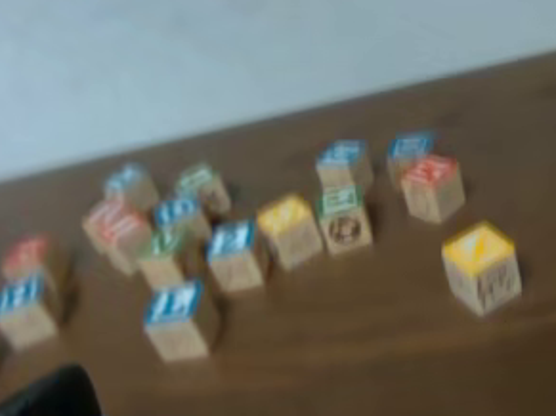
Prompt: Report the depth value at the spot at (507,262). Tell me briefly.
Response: It's 317 millimetres away.

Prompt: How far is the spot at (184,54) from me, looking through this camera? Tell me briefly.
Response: 627 millimetres, roughly.

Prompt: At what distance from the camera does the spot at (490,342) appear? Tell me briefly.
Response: Roughly 311 millimetres from the viewpoint.

